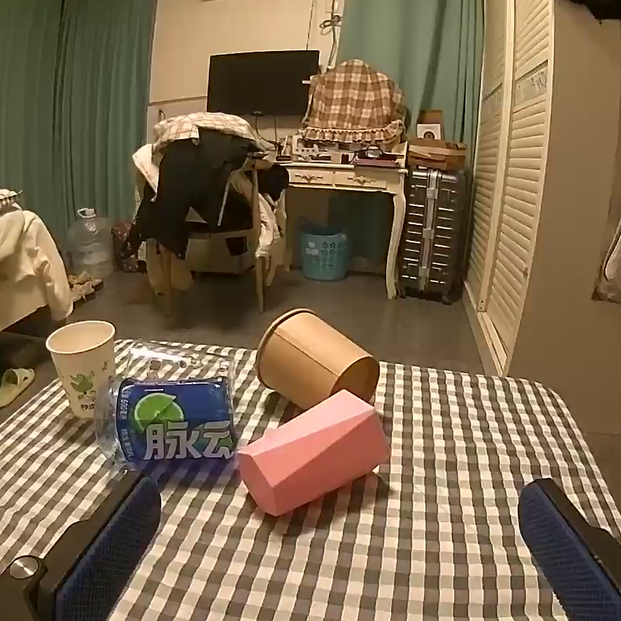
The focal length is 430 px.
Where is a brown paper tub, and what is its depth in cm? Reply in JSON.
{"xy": [304, 358], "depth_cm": 36.4}
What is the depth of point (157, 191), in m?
1.476
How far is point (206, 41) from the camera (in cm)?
221.5
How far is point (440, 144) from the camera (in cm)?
197.6
